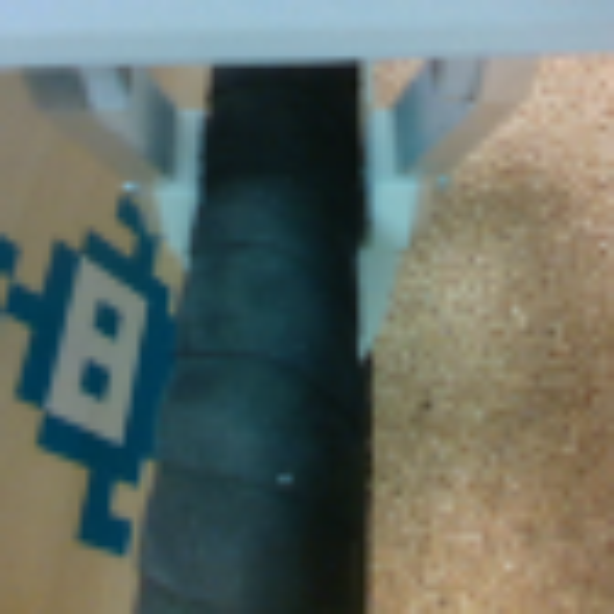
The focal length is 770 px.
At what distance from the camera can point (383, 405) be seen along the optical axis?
293 mm

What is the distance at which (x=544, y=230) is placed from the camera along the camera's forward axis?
295mm

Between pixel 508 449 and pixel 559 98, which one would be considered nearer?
pixel 508 449

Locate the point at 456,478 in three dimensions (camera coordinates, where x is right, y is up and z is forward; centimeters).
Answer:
(4.9, -6.0, 26.8)

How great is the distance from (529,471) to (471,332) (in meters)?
0.057

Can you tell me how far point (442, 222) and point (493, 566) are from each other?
13.7cm

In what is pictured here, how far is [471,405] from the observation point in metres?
0.277

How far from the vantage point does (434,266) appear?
310 millimetres

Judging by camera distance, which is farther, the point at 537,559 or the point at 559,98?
the point at 559,98

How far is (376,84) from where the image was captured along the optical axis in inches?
14.40

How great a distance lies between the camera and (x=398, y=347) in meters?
0.301

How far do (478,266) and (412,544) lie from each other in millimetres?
108

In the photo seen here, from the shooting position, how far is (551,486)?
0.252 meters

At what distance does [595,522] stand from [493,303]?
0.285 ft

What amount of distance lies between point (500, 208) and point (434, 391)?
80mm

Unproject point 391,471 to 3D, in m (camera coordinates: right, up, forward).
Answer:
(0.028, -0.060, 0.280)

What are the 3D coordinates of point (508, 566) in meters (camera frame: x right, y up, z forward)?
(0.062, -0.083, 0.248)

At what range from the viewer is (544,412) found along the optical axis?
264 mm

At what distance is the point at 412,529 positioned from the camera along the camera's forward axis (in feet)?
0.874

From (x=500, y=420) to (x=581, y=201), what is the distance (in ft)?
0.299
